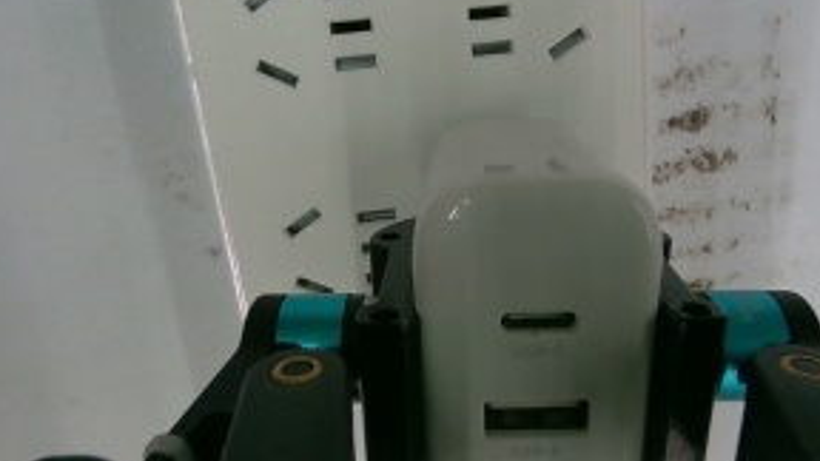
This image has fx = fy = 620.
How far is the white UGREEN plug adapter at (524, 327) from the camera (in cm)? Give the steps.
True size ≈ 2.9 cm
Opposite edges: (422, 327), (650, 327)
Size in pixels = 650 − 422 = 228 px
Distance from the camera = focal length × true size ÷ size in pixels = 620 × 2.9 ÷ 228 = 7.9 cm
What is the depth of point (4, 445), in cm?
15.9
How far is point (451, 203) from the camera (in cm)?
7.4
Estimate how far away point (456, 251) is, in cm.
7.5
